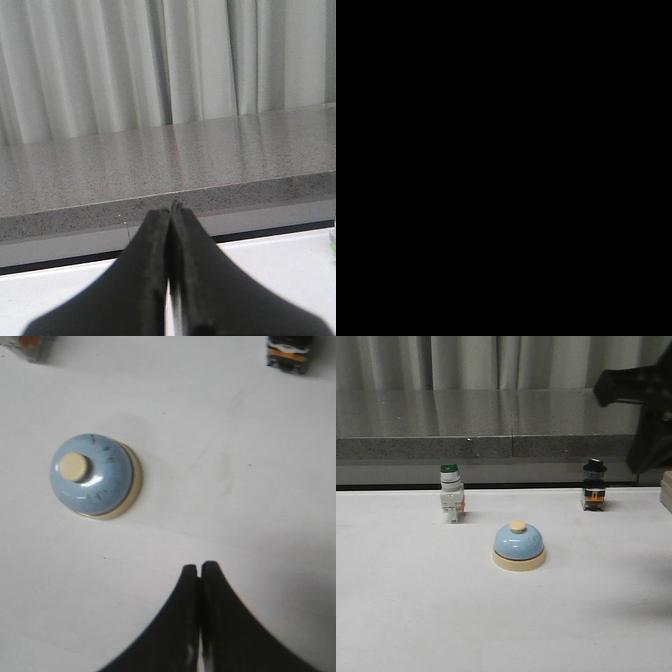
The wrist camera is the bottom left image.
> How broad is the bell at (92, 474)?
6.6 centimetres
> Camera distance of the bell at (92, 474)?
23.6 centimetres
